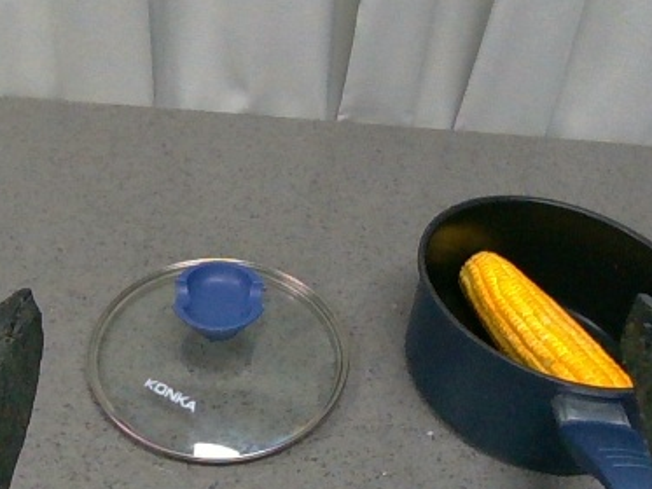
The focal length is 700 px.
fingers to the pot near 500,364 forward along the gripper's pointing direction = 19.2 cm.
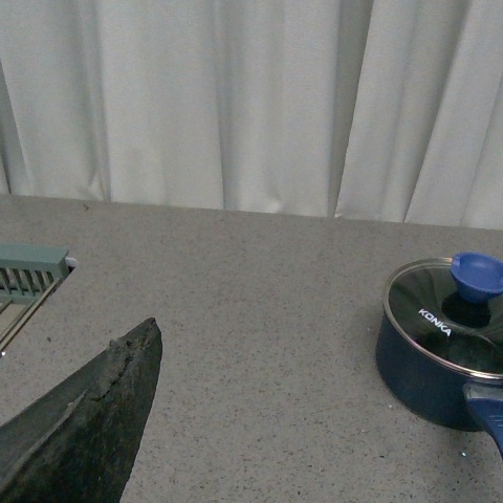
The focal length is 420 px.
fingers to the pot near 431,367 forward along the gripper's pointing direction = 19.2 cm.
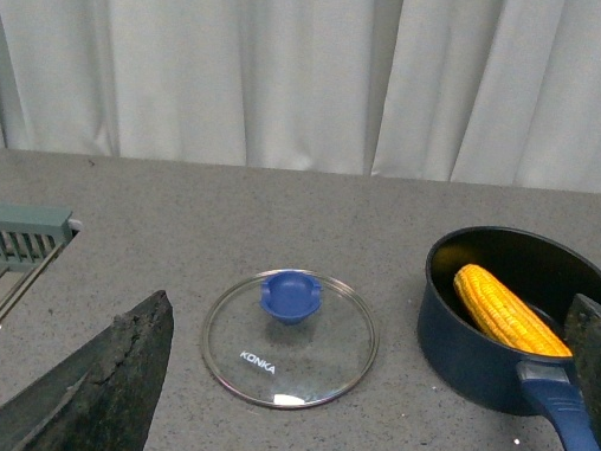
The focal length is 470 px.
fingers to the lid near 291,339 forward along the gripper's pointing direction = 26.0 cm.
